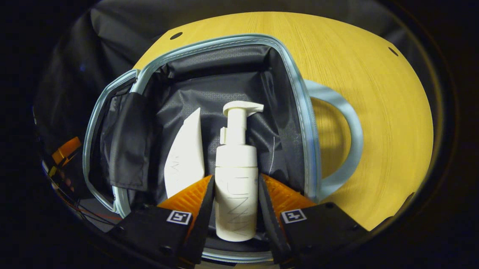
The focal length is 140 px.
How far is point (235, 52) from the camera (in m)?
0.188
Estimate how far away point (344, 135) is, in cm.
16.2
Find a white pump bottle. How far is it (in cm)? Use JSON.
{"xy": [235, 174], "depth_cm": 11.3}
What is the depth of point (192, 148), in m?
0.153
